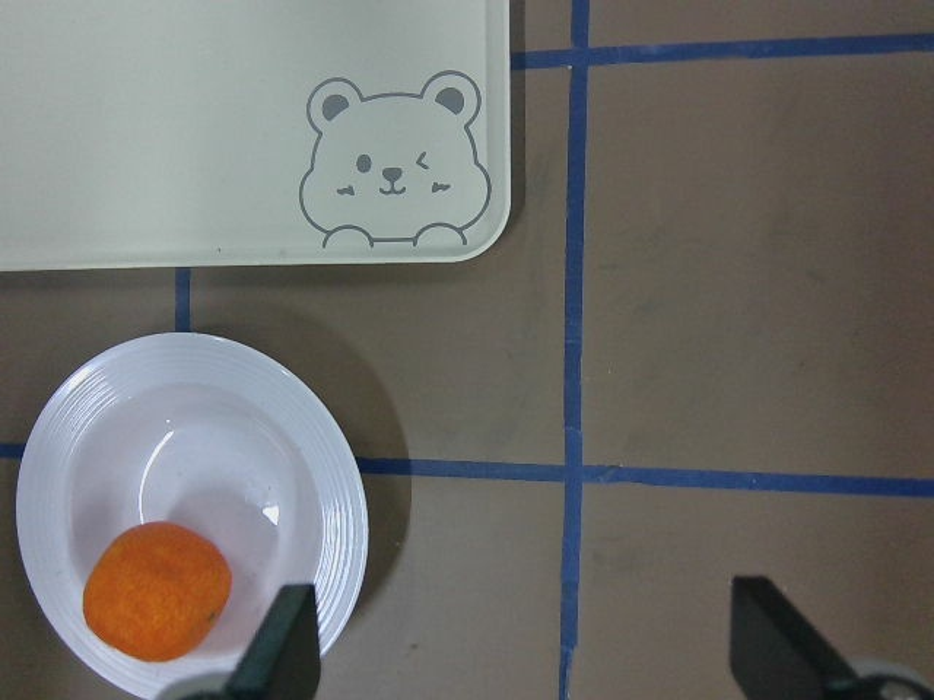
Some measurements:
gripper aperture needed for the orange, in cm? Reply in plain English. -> My estimate is 7.1 cm.
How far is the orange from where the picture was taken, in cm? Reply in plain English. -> Approximately 36.7 cm.
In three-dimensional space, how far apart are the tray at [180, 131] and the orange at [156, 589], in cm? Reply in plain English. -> It comes to 26.9 cm.
